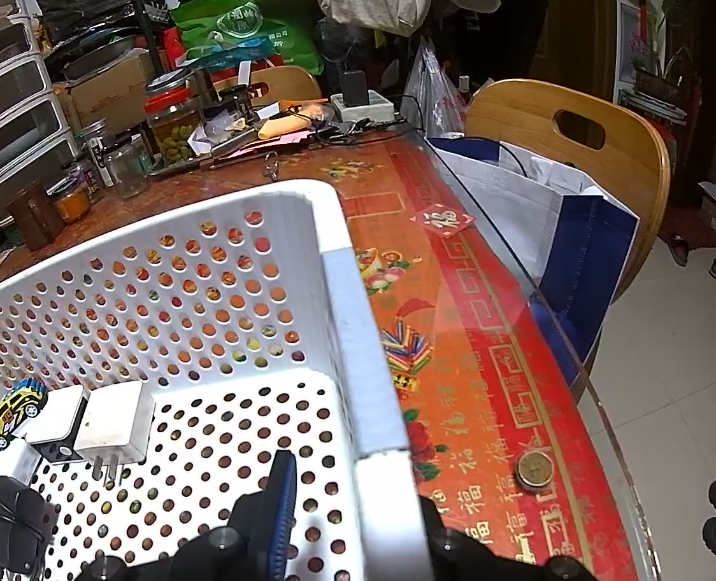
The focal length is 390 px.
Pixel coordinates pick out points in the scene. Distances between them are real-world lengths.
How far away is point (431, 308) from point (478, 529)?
166mm

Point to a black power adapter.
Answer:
(12, 526)

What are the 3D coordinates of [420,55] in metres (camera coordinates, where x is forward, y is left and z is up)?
(0.789, -0.151, 0.555)

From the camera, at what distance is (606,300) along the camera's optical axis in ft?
1.56

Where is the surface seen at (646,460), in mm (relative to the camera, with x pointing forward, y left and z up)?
(835, -860, -443)

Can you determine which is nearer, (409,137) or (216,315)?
(216,315)

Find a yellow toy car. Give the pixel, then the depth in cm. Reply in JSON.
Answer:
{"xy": [15, 408], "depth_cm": 19.0}

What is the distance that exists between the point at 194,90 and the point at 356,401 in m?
0.75

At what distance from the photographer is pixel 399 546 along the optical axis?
2.26 inches

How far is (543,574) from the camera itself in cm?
6.0

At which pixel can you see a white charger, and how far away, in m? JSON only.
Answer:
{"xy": [113, 424], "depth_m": 0.190}

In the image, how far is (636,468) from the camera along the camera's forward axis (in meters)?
0.83

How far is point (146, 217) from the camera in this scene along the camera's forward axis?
0.52 meters

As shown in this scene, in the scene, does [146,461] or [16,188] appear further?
[16,188]

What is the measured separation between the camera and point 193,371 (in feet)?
0.73

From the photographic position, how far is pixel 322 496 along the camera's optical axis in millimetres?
172

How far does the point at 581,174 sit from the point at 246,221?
52.4 centimetres

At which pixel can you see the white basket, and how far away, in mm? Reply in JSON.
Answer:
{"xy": [355, 331], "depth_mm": 94}

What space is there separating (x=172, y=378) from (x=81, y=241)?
0.47 metres

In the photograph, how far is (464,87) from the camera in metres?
0.81

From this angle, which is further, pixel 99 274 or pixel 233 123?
pixel 233 123
